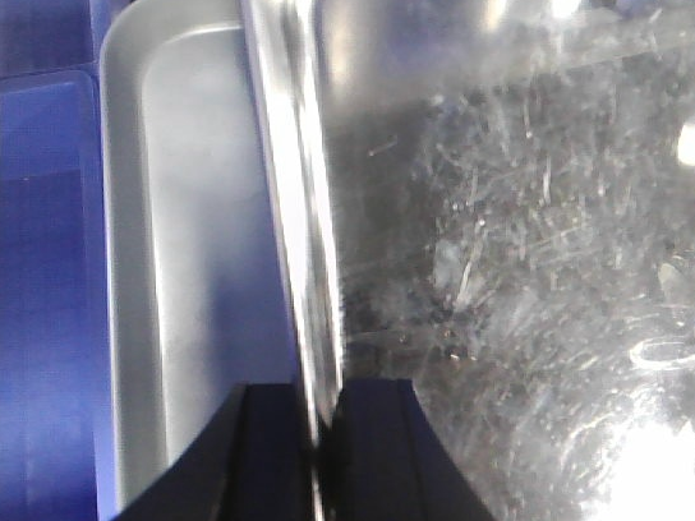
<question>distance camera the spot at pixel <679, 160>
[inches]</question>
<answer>7.1</answer>
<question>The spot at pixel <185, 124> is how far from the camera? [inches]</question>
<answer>8.5</answer>
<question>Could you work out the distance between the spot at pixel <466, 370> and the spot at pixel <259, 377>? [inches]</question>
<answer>2.5</answer>
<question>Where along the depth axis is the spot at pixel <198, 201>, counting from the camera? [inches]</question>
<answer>8.1</answer>
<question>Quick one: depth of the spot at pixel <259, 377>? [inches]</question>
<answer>7.6</answer>
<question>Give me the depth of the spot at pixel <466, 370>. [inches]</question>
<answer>6.5</answer>
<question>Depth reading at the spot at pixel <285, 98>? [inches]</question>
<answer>6.9</answer>
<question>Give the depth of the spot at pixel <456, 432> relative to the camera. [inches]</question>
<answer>6.3</answer>
